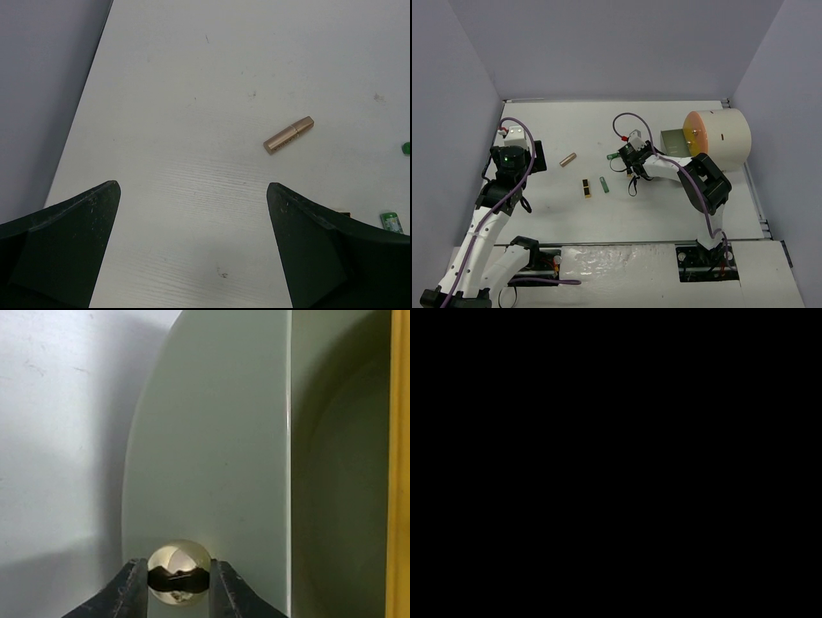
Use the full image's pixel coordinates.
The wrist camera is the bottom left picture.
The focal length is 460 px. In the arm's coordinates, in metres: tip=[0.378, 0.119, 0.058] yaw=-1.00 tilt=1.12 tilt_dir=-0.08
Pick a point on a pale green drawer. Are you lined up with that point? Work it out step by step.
Pale green drawer: pixel (215, 438)
Where the gripper would land if lowered straight down: (176, 570)
Error right in the picture ≈ 0.007 m
Error up in the picture ≈ 0.043 m
Picture right, in the arm's axes = (cos(yaw), sin(yaw)) = (cos(-1.00), sin(-1.00)) = (0.540, -0.841)
Picture up, in the arm's axes = (-sin(yaw), cos(yaw)) = (0.841, 0.540)
Move = error right × picture right + error up × picture up = 0.007 × (0.540, -0.841) + 0.043 × (0.841, 0.540) = (0.040, 0.017) m
Goal = tip + move = (0.378, 0.119) + (0.040, 0.017) = (0.418, 0.136) m
Length of the move = √(0.040² + 0.017²) = 0.043 m
Lined up (within 0.02 m)? 0.043 ≥ 0.02, so no
